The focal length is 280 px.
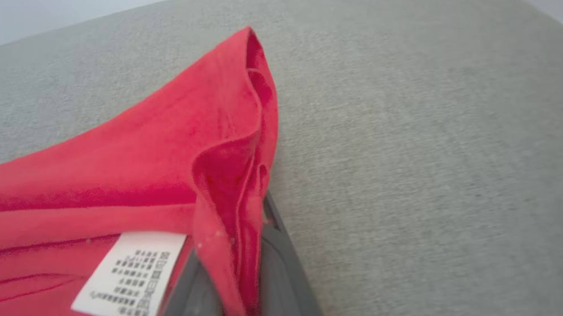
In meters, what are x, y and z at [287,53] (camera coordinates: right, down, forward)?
(0.004, -0.073, 0.202)

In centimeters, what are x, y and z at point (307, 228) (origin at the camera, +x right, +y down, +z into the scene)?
(1.2, 3.2, 12.3)

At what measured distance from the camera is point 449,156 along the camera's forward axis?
144mm

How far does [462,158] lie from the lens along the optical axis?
0.143 meters

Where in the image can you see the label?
(131, 279)

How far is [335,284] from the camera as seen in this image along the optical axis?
0.110m

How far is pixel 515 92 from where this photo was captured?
170 mm

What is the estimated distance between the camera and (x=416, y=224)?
0.405 feet

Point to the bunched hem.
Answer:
(254, 127)

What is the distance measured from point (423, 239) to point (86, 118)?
205 mm

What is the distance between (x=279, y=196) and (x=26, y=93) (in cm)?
22.3

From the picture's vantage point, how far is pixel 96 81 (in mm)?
199

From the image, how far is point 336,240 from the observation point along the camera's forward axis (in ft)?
0.393

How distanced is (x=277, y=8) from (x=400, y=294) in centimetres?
23.8

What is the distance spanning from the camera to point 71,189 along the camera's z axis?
0.412ft

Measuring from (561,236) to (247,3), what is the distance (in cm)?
27.5

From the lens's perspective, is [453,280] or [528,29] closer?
[453,280]

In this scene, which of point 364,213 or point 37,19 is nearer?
point 364,213

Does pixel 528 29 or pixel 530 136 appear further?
pixel 528 29
